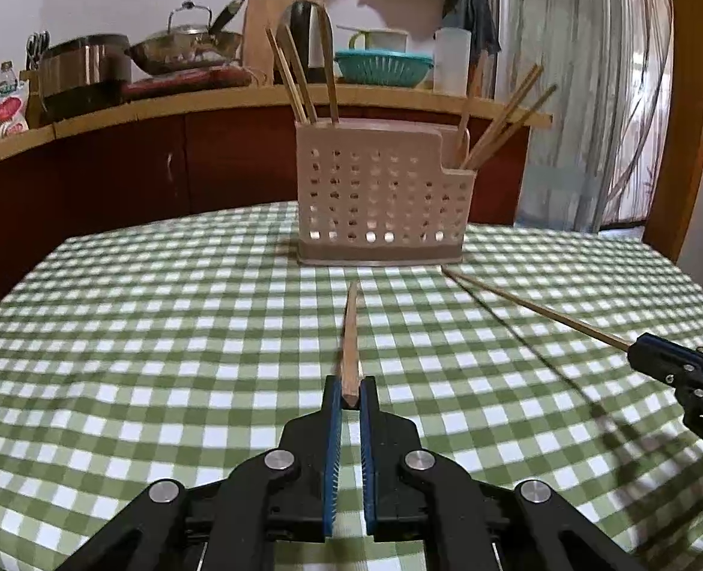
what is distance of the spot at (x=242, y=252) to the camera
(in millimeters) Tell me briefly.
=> Approximately 407 mm.
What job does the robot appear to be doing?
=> It seems to be moving chopstick-like wooden sticks into or out of the holder on the table.
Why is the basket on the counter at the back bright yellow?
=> The basket on the back counter is actually turquoise, not yellow.
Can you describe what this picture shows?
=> A black gripper holds a wooden stick over a table with a checked cloth, with a perforated holder of sticks in front of it, another black gripper with a stick at the right, and a kitchen counter behind.
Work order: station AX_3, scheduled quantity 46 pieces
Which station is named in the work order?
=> The work order names station AX_3.
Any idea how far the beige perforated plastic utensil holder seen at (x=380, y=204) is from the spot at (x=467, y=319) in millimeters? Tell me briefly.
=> I'd say 137 mm.
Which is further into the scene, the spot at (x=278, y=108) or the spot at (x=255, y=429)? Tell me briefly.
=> The spot at (x=278, y=108), by depth.
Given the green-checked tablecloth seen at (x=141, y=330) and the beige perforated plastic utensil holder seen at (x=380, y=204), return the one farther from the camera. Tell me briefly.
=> Farther: the beige perforated plastic utensil holder
